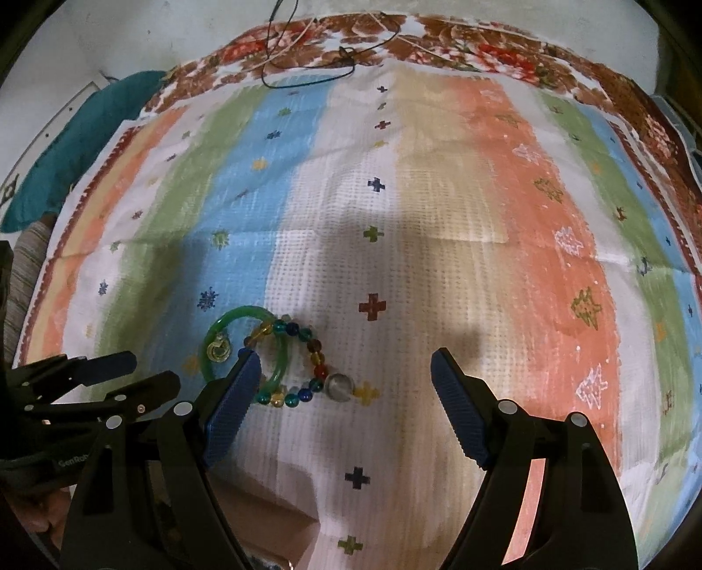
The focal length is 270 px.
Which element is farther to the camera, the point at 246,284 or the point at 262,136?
the point at 262,136

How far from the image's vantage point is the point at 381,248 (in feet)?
0.67

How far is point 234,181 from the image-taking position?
10.65 inches

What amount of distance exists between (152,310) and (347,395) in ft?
0.67

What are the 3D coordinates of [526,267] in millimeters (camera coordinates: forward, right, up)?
(185, 142, 15)

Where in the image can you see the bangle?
[215,327]

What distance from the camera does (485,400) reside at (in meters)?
0.08

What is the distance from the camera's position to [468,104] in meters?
0.30

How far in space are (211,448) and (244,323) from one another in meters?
0.14

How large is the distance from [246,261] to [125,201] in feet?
0.98

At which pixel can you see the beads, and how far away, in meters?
(303, 364), 0.174 meters

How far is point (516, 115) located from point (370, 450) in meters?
0.46

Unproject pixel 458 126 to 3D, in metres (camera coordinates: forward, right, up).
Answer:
(0.277, 0.136, 0.202)

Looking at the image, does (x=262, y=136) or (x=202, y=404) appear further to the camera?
(x=262, y=136)

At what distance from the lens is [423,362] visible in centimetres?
16.6

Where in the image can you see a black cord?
(306, 71)

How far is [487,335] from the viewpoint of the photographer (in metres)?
0.17

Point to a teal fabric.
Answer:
[66, 154]

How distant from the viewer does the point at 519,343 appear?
0.533 feet

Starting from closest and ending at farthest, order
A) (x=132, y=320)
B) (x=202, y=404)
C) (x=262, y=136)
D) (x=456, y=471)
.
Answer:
(x=202, y=404) < (x=456, y=471) < (x=132, y=320) < (x=262, y=136)

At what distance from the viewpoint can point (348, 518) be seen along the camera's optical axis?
0.410 ft

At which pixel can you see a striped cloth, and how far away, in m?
(483, 219), 0.207 m
